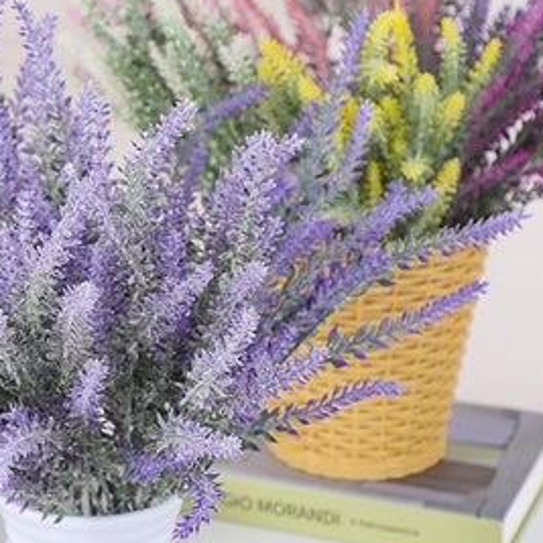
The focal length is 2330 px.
(1) Would you say the purple lavender bouquet located at x=74, y=281 or the yellow woven basket is farther from the camera?
Solution: The yellow woven basket.
(2) Compute the depth of point x=80, y=340 in camera coordinates.
Solution: Approx. 100.3 centimeters.
(3) What's the depth to point x=175, y=318?
Solution: Approx. 102.8 centimeters.
(4) distance the yellow woven basket located at x=403, y=363 and the purple lavender bouquet located at x=74, y=281
Solution: Approx. 35.2 centimeters.
(5) Work out whether point x=285, y=535 or point x=177, y=330 is the more distant one.
Solution: Point x=285, y=535.
(6) how far is it point x=285, y=535 to point x=175, y=318
Solution: Approx. 37.8 centimeters.
